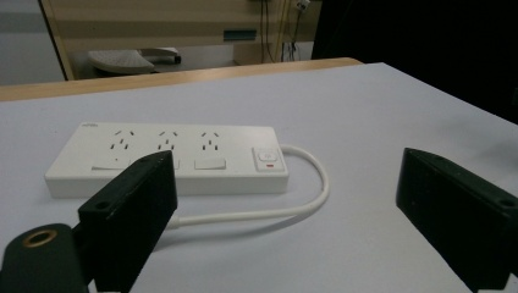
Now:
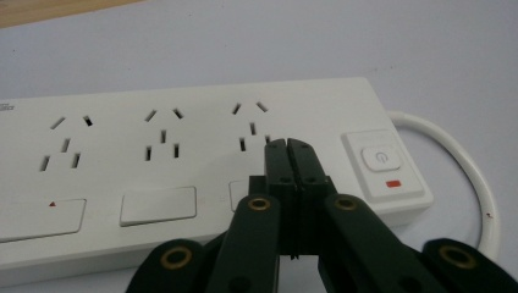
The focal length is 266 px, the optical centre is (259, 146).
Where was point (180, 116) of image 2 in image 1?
[175, 135]
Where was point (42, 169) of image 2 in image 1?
[111, 148]
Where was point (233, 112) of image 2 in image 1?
[202, 135]
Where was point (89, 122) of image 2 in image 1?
[132, 134]
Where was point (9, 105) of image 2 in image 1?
[95, 124]
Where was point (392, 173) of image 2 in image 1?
[271, 162]
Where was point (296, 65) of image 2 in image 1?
[242, 123]
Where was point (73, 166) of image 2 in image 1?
[125, 148]
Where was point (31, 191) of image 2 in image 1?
[107, 155]
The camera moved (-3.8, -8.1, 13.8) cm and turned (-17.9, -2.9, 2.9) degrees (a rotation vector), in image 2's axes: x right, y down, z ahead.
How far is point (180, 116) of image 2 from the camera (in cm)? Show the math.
Same point in image 1: (175, 135)
Lens distortion: small
Without the rotation = (175, 135) rotated by (17.9, 2.9, -2.9) degrees = (182, 53)
Disparity in y = 53 - 116 = -63 px
Pixels from centre = 53 - 146 = -93 px
Depth = (focal length · move down - pixels from centre · move ahead) / disparity = (266 · (-8.1) - (-93) · 13.8) / (-63) = (-2154.6 - (-1283.4)) / (-63) = -871.2 / (-63) = 13.8 cm
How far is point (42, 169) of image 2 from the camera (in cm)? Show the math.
Same point in image 1: (111, 148)
Lens distortion: small
Without the rotation = (111, 148) rotated by (17.9, 2.9, -2.9) degrees = (121, 71)
Disparity in y = 71 - 169 = -98 px
Pixels from centre = 71 - 146 = -75 px
Depth = (focal length · move down - pixels from centre · move ahead) / disparity = (266 · (-8.1) - (-75) · 13.8) / (-98) = (-2154.6 - (-1035)) / (-98) = -1119.6 / (-98) = 11.4 cm
